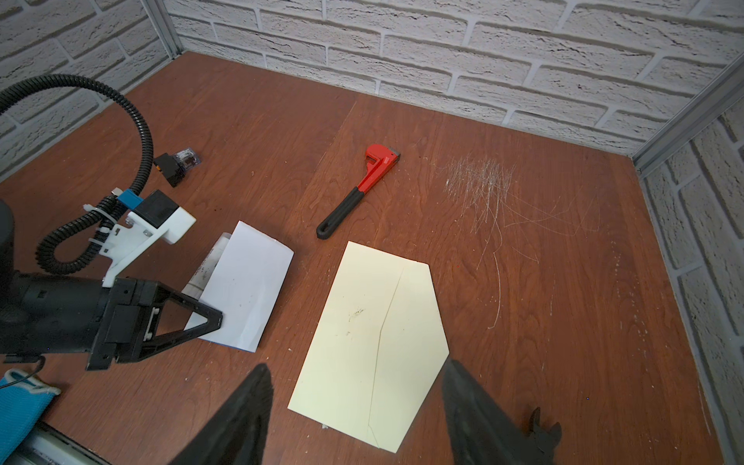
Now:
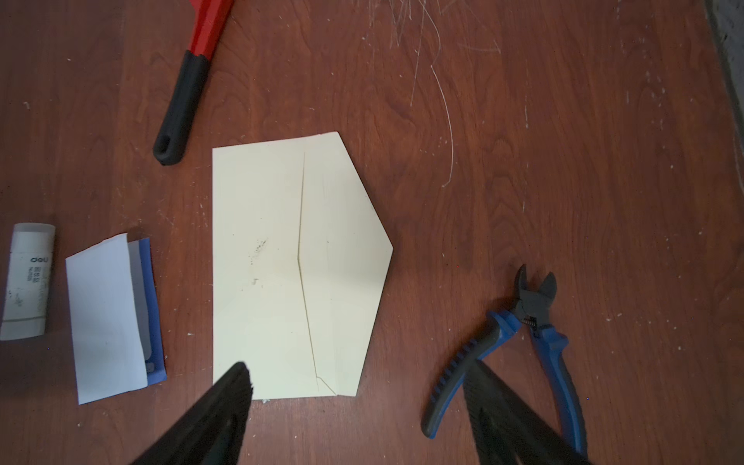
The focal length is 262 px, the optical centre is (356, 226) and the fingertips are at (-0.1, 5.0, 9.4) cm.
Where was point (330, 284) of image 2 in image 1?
[397, 359]
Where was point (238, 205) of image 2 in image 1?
[352, 280]
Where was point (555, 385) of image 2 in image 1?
out of view
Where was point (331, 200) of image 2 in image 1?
[413, 303]
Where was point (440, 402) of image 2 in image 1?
out of view
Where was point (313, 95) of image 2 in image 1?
[417, 238]
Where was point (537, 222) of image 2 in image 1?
[551, 382]
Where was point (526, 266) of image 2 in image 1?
[540, 409]
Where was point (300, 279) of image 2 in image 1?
[377, 346]
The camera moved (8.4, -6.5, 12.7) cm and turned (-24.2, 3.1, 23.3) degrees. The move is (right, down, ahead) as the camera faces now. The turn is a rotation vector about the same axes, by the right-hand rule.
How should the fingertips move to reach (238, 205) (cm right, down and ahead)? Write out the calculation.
In image 1: (352, 280)
Lens distortion: small
Corrected for the turn = (352, 280) rotated by (24.2, -3.1, -23.3) degrees = (337, 171)
Parallax in x = 337 - 238 = 99 px
Pixels from centre = 337 - 356 = -19 px
Depth = (focal length * move right - pixels from centre * move ahead) / parallax = (262 * 8.4 - (-19) * 12.7) / 99 = (2200.8 - (-241.3)) / 99 = 2442.1 / 99 = 24.7 cm
Right of the camera = (x - centre x) * depth / focal length = (238 - 356) * 24.7 / 262 = -11.1 cm
Down from the camera = (y - centre y) * depth / focal length = (205 - 226) * 24.7 / 262 = -2.0 cm
From the fingertips = (right, down, depth) - fingertips = (-11.1, -2.0, 24.7) - (-0.1, 5.0, 9.4) = (-11.0, -7.0, 15.3) cm
If I closed now, would that point be between the fingertips? no
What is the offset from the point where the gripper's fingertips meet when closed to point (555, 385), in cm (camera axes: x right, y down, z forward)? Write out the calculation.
In image 1: out of view, so can't triangulate
Estimated depth ≈ 19.7 cm
Right of the camera ≈ 15.0 cm
Down from the camera ≈ 11.2 cm
From the fingertips = (right, down, depth) - fingertips = (15.0, 11.2, 19.7) - (-0.1, 5.0, 9.4) = (15.1, 6.2, 10.3) cm
If I closed now, would that point be between the fingertips? no
